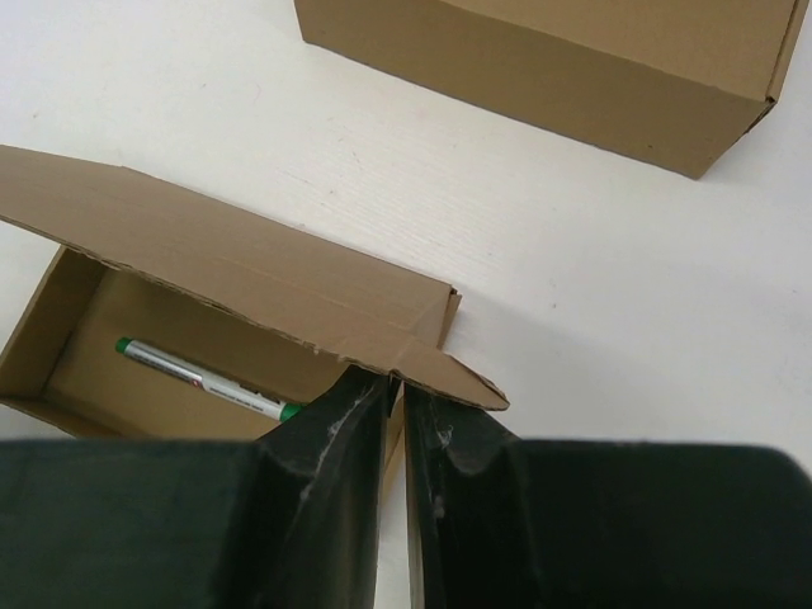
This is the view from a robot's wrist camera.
axial distance tip to the box at pixel (655, 81): 156 mm
axial distance tip to the pen: 71 mm
the pen horizontal side vs hand: left
the box at pixel (655, 81) left or right of hand: right
